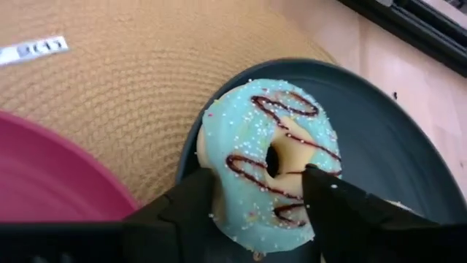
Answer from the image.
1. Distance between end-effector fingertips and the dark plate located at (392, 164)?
It measures 13.1 cm.
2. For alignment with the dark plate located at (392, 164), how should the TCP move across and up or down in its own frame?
Go 11.0 cm right and 3.0 cm down.
